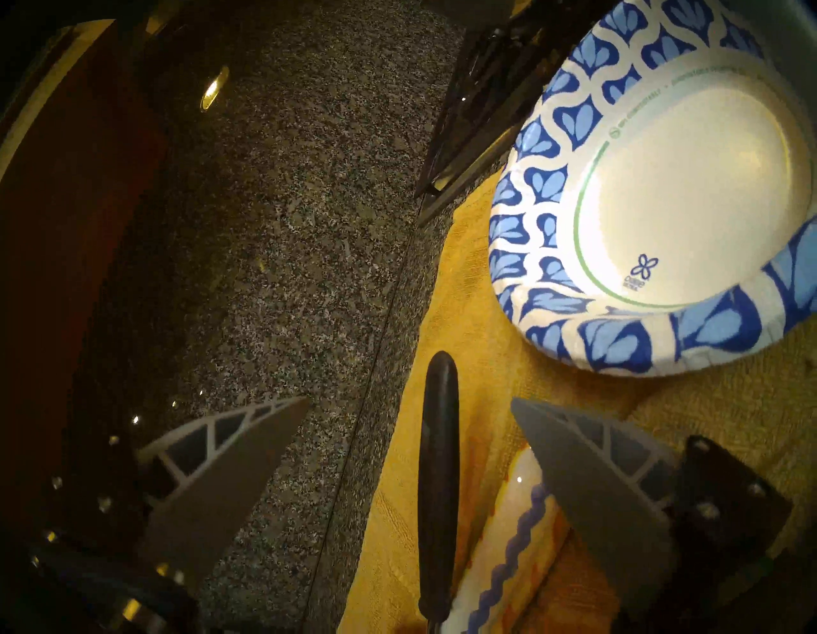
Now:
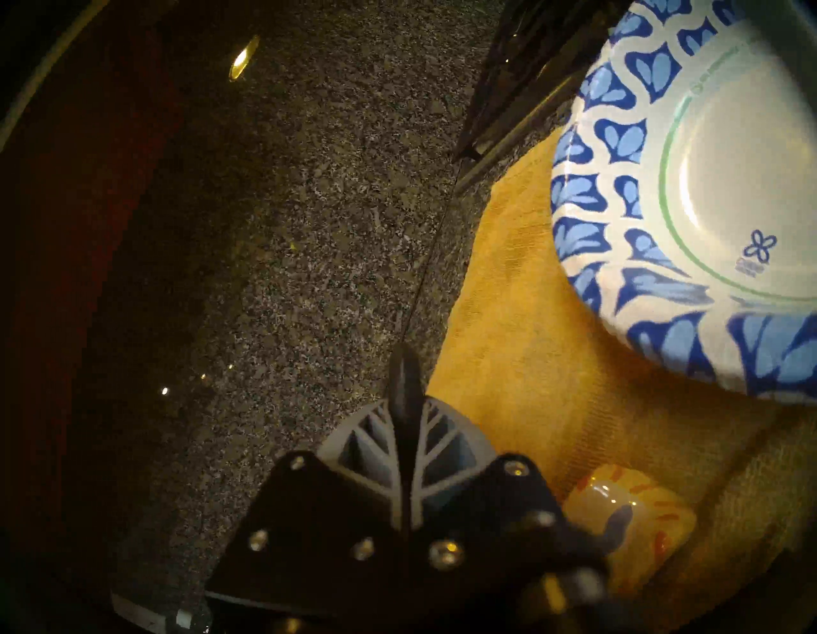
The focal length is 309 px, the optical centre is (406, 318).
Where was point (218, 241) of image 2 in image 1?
[197, 274]
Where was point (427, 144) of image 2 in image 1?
[392, 179]
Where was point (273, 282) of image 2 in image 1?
[251, 312]
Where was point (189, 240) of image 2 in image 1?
[170, 274]
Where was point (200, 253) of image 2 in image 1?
[181, 286]
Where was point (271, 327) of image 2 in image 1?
[251, 355]
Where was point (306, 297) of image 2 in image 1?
[283, 325]
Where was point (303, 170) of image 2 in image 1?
[277, 205]
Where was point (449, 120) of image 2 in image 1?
[411, 156]
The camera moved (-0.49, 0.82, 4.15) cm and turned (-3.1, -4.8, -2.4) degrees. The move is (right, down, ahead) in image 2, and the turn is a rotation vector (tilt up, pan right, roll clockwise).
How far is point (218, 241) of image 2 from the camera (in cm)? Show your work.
Same point in image 1: (197, 274)
Lens distortion: too large to triangulate
Estimated depth ~ 42.7 cm
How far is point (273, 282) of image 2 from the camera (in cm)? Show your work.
Same point in image 1: (251, 312)
Lens distortion: small
With the camera's turn undone = (251, 312) rotated by (3.1, 4.8, 2.4) degrees = (282, 290)
Disparity in x = 282 - 273 = 9 px, too small to triangulate
Estimated depth ~ 44.6 cm
